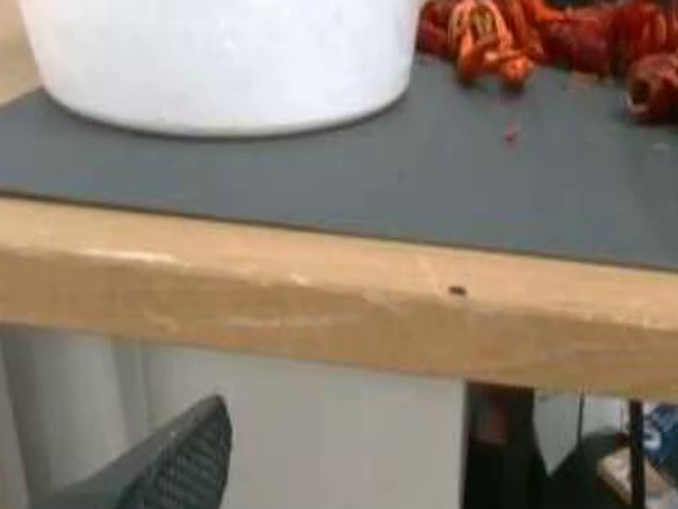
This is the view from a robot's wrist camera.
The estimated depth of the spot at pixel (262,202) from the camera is 0.290m.
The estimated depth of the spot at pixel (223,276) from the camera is 0.245m.
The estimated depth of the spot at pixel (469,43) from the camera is 0.451m.
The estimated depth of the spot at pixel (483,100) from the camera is 0.410m.
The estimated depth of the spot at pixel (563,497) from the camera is 1.247m.
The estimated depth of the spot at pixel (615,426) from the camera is 1.326m.
